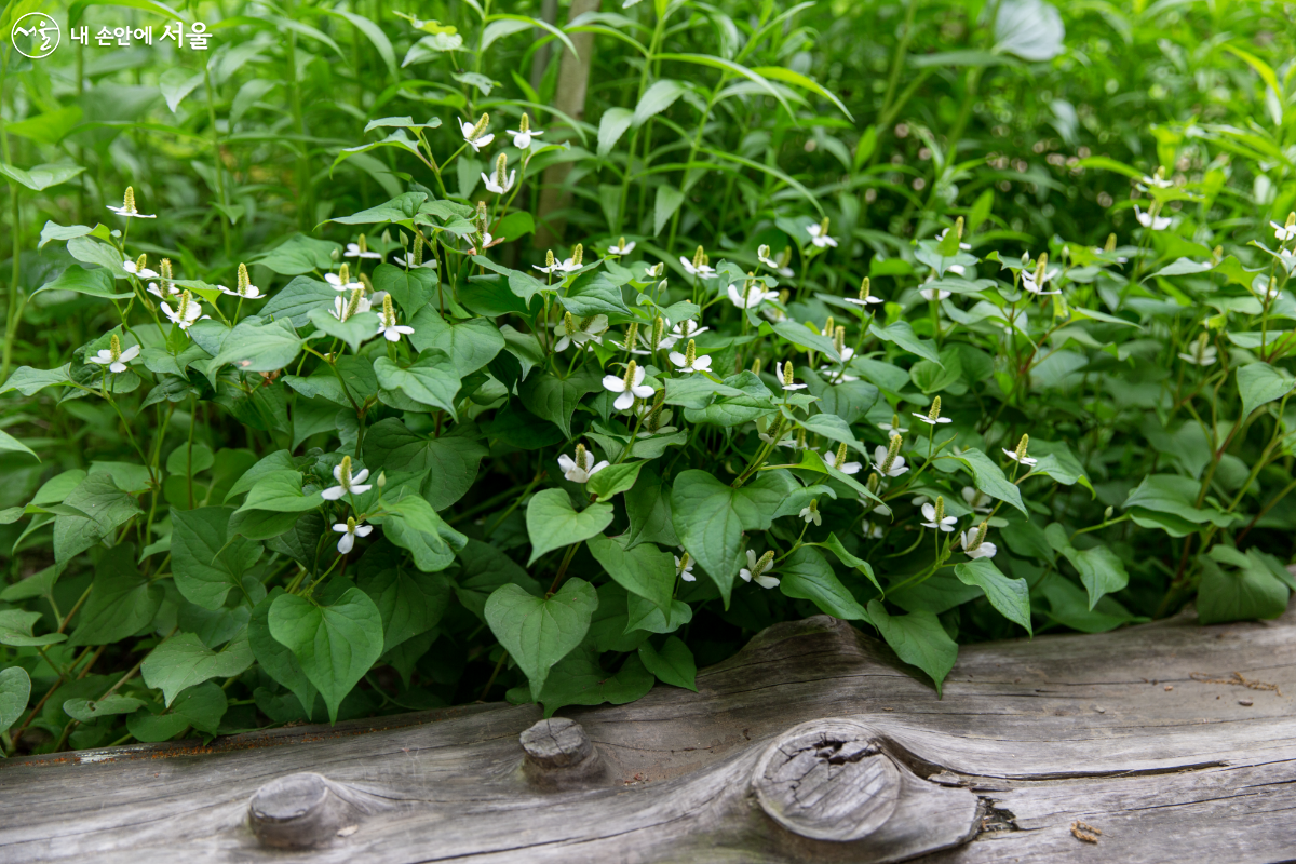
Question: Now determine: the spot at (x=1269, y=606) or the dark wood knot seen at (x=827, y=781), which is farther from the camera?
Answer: spot at (x=1269, y=606)

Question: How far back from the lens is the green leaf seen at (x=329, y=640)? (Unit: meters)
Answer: 0.519

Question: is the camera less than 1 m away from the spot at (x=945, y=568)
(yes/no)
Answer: Yes

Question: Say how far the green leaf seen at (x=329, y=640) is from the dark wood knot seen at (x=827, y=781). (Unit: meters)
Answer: 0.275

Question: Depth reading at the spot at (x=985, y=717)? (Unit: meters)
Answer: 0.647

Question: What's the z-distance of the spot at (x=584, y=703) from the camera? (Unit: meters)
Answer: 0.605

